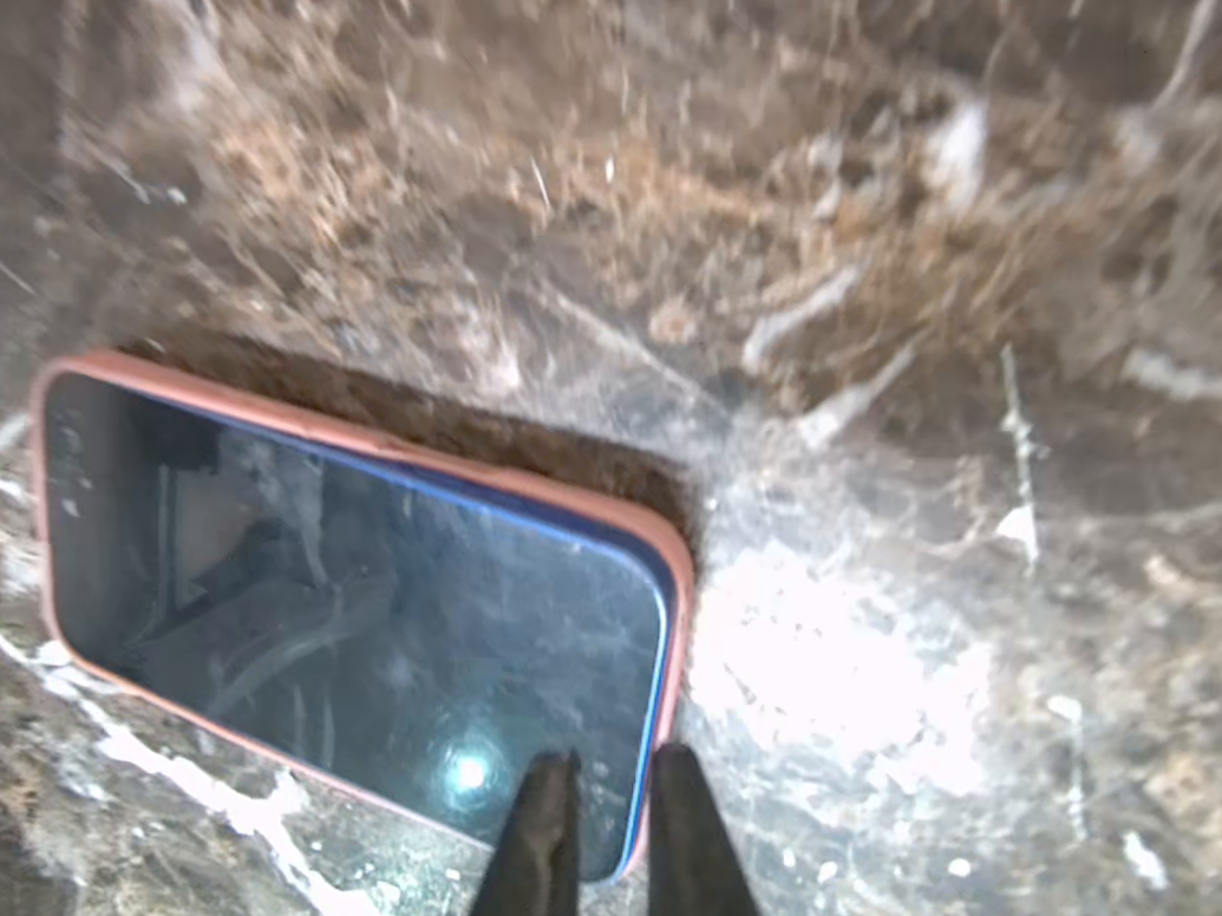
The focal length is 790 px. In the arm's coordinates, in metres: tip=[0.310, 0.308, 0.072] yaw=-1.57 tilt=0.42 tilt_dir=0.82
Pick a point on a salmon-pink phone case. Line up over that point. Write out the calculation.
Salmon-pink phone case: at (602, 515)
Where the gripper would land: (692, 595)
Gap right in the picture: about -0.018 m
Gap up in the picture: about 0.011 m
Picture right, in the arm's axes = (cos(yaw), sin(yaw)) = (cos(-1.57), sin(-1.57)) = (0.001, -1.000)
Picture up, in the arm's axes = (-sin(yaw), cos(yaw)) = (1.000, 0.001)
Move = gap right * picture right + gap up * picture up = -0.018 * (0.001, -1.000) + 0.011 * (1.000, 0.001) = (0.011, 0.018) m
New position = tip + move = (0.310, 0.308) + (0.011, 0.018) = (0.321, 0.326) m
Length of the move = sqrt(0.011^2 + 0.018^2) = 0.021 m
Lined up already (within 0.02 m)? 0.021 >= 0.02, so no
